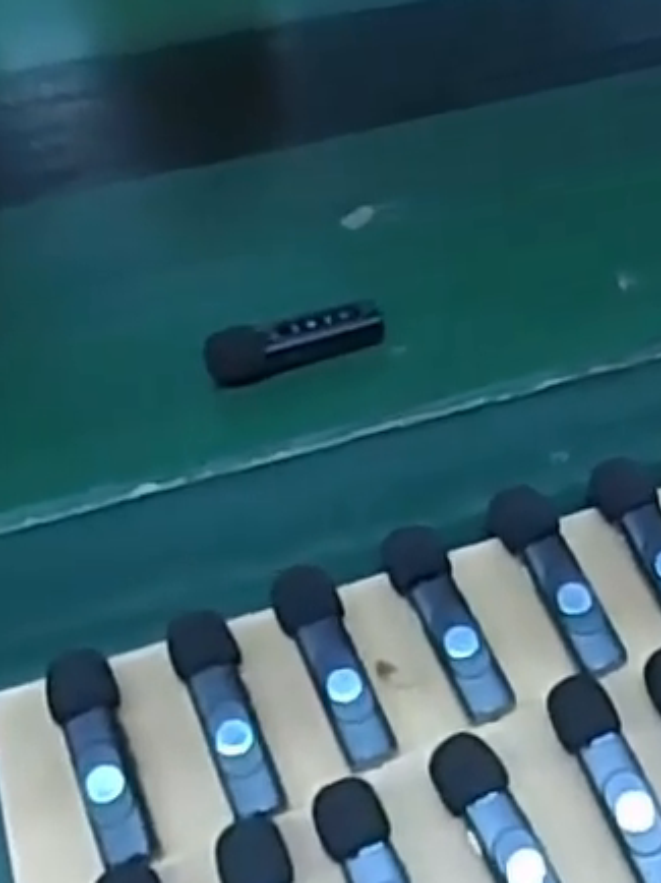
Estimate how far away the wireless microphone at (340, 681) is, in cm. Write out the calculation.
Edges: (291, 568), (371, 768)
True span parallel to the image plane ≈ 6.4 cm
Span in the image = √((371 − 291)² + (768 − 568)²) = 215 px
Focal length ≈ 1260 px
Distance from the camera = focal length × true span / span in the image = 1260 × 6.4 / 215 = 37.5 cm
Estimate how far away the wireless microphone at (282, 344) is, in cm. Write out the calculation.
Edges: (205, 365), (383, 319)
True span parallel to the image plane ≈ 6.8 cm
Span in the image = √((383 − 205)² + (365 − 319)²) = 184 px
Distance from the camera = focal length × true span / span in the image = 1260 × 6.8 / 184 = 46.6 cm
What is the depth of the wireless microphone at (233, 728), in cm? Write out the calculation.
Edges: (187, 614), (270, 815)
True span parallel to the image plane ≈ 6.3 cm
Span in the image = √((270 − 187)² + (815 − 614)²) = 217 px
Distance from the camera = focal length × true span / span in the image = 1260 × 6.3 / 217 = 36.6 cm
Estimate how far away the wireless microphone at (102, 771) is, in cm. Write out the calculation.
Edges: (68, 651), (139, 862)
True span parallel to the image plane ≈ 6.3 cm
Span in the image = √((139 − 68)² + (862 − 651)²) = 223 px
Distance from the camera = focal length × true span / span in the image = 1260 × 6.3 / 223 = 35.6 cm
